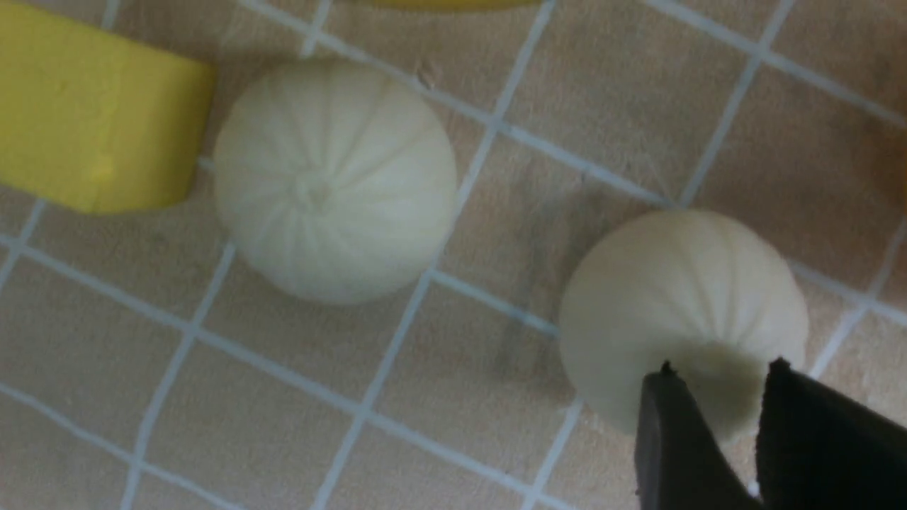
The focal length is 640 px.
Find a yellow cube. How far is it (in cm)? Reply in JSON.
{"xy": [93, 120], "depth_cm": 13.6}
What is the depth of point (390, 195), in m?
0.14
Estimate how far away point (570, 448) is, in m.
0.17
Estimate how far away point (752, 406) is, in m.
0.14
